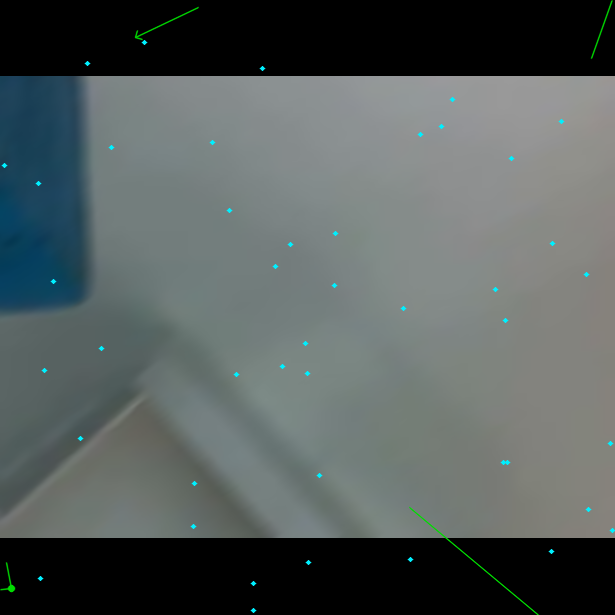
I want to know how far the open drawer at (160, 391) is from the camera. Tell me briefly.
Close to 34 centimeters.
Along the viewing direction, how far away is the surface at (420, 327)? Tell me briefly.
It's roughly 34 centimeters from the lens.
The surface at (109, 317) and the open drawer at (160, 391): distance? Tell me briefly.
Approximately 3 centimeters.
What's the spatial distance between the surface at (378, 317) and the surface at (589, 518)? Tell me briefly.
About 9 centimeters apart.
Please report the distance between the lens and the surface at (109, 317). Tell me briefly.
Its depth is about 34 centimeters.
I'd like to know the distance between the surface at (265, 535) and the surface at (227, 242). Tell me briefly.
Roughly 9 centimeters in a straight line.
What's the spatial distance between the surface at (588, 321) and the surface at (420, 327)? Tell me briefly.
My estimate is 5 centimeters.
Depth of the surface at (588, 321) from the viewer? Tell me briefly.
Approximately 34 centimeters.
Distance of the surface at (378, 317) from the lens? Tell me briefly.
The depth is 34 centimeters.
